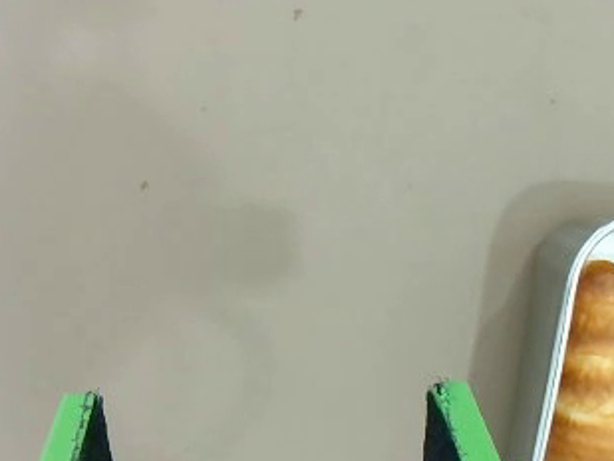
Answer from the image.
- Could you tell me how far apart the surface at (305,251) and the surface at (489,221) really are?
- 8.4 centimeters
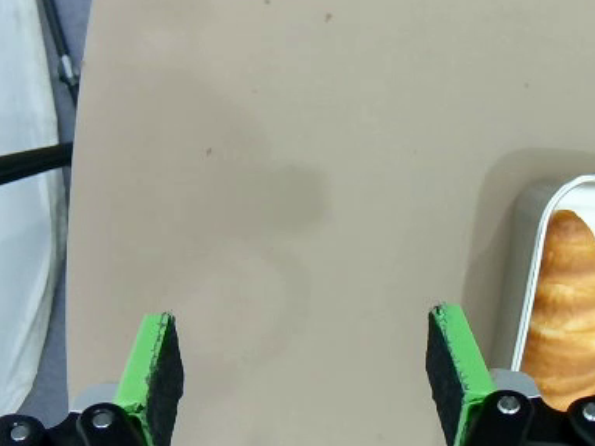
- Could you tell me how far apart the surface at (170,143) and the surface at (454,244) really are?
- 17.0 centimeters
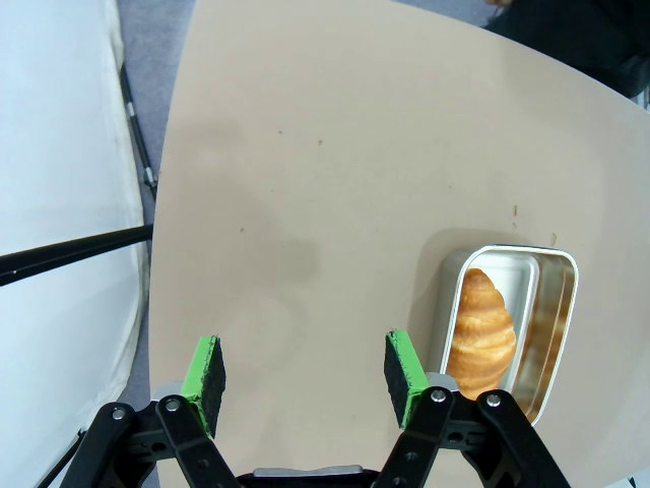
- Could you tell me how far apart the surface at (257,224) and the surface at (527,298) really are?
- 27.0 centimeters
